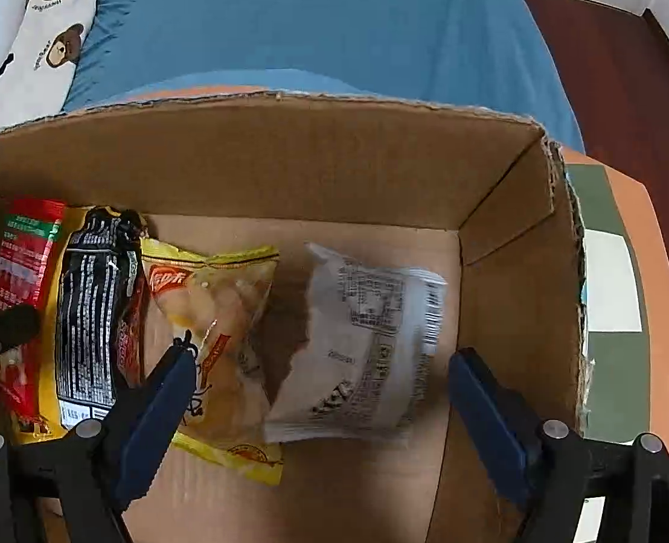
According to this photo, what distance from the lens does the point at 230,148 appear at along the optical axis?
13.1cm

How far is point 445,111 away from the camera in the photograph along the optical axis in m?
0.103

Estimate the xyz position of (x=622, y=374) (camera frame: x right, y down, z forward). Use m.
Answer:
(0.188, 0.070, 0.182)

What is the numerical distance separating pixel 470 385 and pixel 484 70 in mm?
661

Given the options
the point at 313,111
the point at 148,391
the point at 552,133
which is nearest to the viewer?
the point at 148,391

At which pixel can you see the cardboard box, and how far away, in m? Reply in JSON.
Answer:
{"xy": [227, 155], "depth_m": 0.136}

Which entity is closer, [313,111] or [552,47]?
[313,111]

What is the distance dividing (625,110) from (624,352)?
1.450m

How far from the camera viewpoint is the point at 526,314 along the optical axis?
12.4 cm

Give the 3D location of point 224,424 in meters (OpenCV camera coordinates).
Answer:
(-0.051, 0.073, 0.161)

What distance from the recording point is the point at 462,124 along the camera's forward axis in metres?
0.106

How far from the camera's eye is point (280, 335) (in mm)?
195

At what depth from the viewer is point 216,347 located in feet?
0.501

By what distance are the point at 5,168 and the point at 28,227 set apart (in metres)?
0.038

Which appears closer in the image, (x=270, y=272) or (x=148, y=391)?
(x=148, y=391)

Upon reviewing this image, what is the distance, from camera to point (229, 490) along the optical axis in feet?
0.596

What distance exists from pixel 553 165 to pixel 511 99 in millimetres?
580

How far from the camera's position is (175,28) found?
70.9 centimetres
